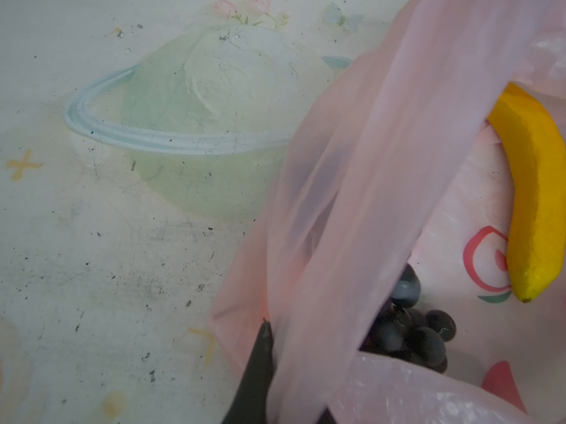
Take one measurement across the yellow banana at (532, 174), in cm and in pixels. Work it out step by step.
Actual size ≈ 15.3 cm
Edge pixels: (521, 88), (547, 286)
Size in the image = √((547 − 521)² + (286 − 88)²) = 200 px
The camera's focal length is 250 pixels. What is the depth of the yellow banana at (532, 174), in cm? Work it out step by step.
Depth = focal length × actual size ÷ size in the image = 250 × 15.3 ÷ 200 = 19.1 cm
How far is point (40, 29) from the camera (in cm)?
23.4
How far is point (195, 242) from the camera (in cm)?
17.9
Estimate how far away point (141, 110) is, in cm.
21.3
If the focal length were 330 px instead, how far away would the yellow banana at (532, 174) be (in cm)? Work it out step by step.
Depth = focal length × actual size ÷ size in the image = 330 × 15.3 ÷ 200 = 25.2 cm
